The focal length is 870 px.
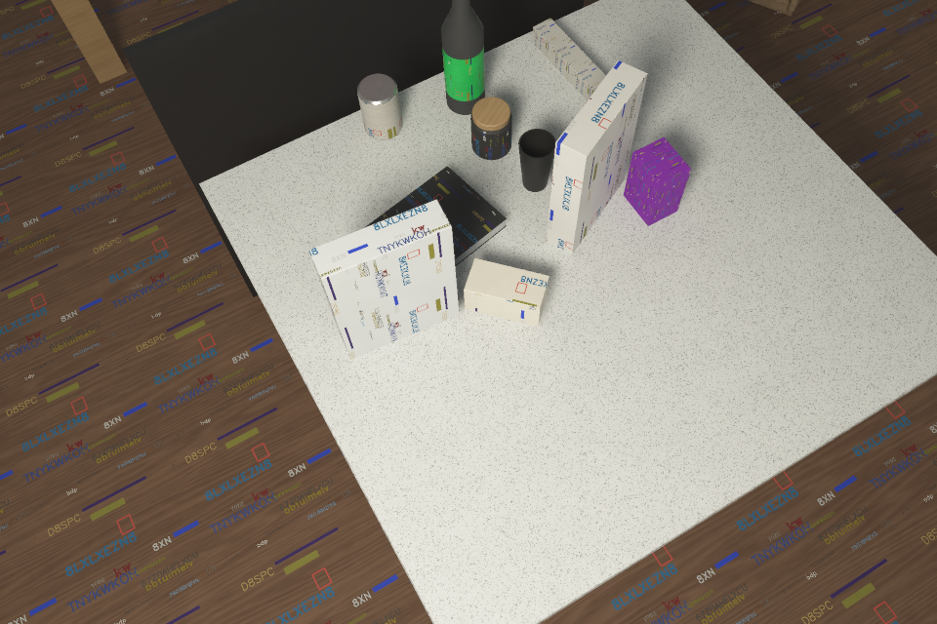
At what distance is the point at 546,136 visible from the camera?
60.13 inches

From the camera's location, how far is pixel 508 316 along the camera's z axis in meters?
1.467

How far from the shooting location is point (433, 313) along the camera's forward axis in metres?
1.441

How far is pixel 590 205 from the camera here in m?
1.467

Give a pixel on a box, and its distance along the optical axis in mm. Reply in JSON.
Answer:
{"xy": [506, 292], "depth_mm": 1424}

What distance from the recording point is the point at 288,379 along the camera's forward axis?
2.374 metres

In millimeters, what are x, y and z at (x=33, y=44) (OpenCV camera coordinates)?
(-1497, -922, 2978)

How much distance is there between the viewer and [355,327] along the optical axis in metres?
1.364

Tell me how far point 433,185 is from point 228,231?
1.256 feet

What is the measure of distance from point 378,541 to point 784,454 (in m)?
1.139

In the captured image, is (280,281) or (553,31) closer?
(280,281)

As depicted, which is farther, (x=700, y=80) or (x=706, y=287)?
(x=700, y=80)

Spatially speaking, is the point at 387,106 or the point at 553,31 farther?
the point at 553,31

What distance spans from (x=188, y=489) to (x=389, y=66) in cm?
118.8

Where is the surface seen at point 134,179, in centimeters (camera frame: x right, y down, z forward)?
(-104.4, -41.3, 270.0)

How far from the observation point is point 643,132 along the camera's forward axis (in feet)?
5.425

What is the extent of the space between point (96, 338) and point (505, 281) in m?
1.514

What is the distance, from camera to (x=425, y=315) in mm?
1434
